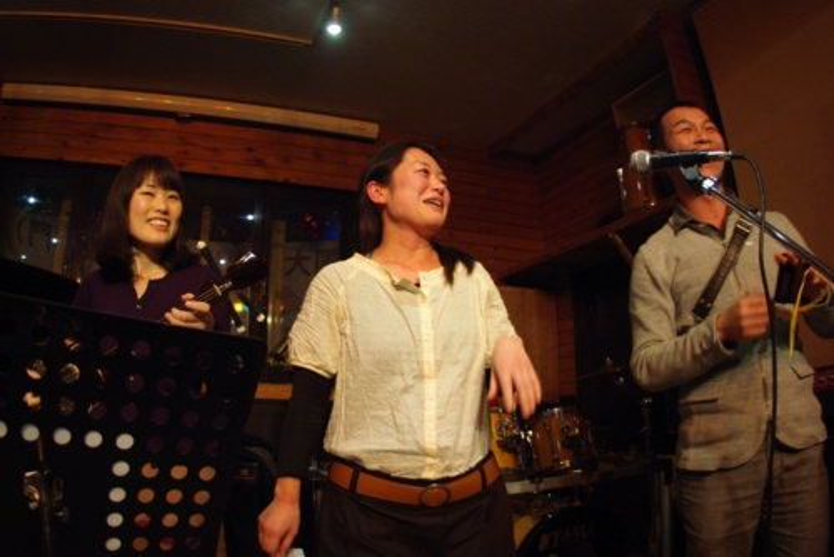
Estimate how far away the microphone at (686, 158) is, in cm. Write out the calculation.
Opposite edges: (630, 159), (730, 159)
Actual size parallel to the image plane ≈ 20.0 cm
Size in the image = 730 - 630 = 100 px
Focal length ≈ 580 px
Depth = focal length · actual size / size in the image = 580 · 20.0 / 100 = 116.0 cm
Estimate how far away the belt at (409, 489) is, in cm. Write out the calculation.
Opposite edges: (329, 479), (499, 471)
Actual size parallel to the image plane ≈ 32.3 cm
Size in the image = √((499 - 329)² + (479 - 471)²) = 170 px
Depth = focal length · actual size / size in the image = 580 · 32.3 / 170 = 110.2 cm
